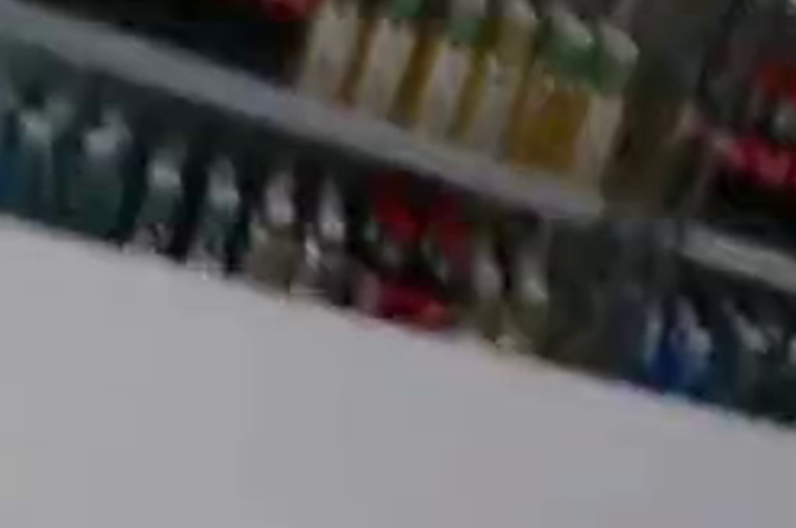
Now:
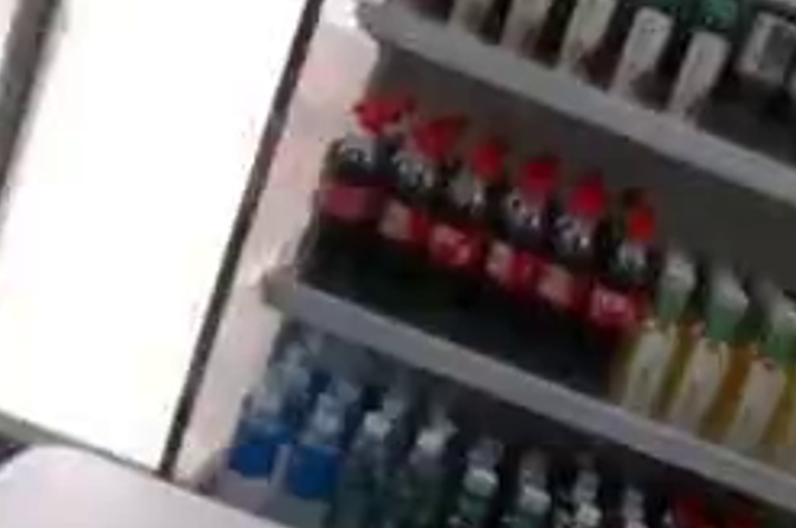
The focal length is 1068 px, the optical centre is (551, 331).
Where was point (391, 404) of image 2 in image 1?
[56, 104]
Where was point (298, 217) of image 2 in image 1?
out of view
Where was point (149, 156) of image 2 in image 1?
out of view
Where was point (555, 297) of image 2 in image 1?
out of view
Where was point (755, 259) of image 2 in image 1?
out of view
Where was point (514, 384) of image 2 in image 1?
[185, 75]
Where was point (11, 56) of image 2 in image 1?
out of view
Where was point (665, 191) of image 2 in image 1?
out of view
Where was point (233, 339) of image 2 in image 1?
out of view
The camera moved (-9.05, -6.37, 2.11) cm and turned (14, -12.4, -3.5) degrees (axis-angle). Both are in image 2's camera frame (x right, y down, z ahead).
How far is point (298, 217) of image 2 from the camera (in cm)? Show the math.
Same point in image 1: out of view, so can't triangulate
Depth by eye ≈ 135.7 cm
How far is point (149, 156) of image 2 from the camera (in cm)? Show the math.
Same point in image 1: out of view, so can't triangulate
Depth by eye ≈ 195.9 cm
